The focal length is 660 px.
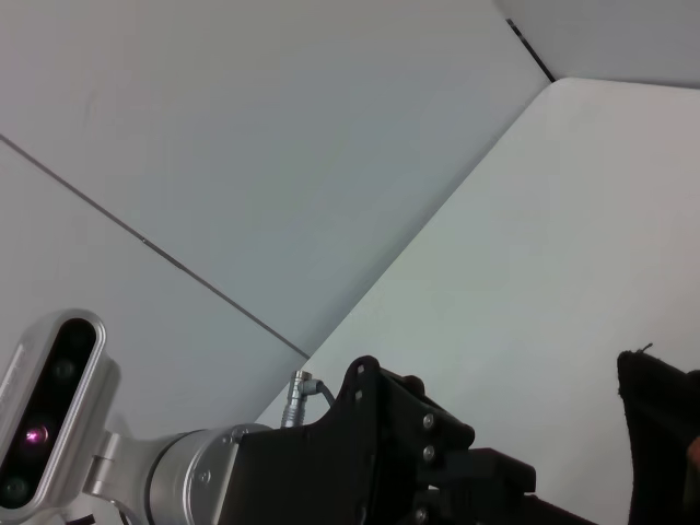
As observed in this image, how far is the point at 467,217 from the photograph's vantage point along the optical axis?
67.5cm

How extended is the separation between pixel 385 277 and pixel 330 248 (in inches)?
2.67

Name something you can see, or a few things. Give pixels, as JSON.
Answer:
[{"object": "bag", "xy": [660, 399]}]

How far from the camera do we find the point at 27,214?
0.593 metres

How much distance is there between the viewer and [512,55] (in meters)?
0.735

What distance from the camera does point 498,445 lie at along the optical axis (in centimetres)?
46.5

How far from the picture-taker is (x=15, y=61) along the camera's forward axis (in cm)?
55.2

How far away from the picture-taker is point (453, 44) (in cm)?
70.3

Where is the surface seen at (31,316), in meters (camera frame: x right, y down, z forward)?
(-0.303, 0.049, 0.620)

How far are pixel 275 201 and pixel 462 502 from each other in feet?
1.715

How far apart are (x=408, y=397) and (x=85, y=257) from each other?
490 mm

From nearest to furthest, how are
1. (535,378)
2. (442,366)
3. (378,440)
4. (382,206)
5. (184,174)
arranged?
(378,440) → (535,378) → (442,366) → (184,174) → (382,206)

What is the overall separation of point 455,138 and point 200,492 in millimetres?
546

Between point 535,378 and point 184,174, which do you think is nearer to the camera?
point 535,378

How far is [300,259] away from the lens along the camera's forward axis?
710 mm

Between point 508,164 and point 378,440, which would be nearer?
point 378,440

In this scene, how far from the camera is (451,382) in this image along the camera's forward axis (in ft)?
1.766

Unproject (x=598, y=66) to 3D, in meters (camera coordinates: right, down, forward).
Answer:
(0.240, -0.197, 0.665)
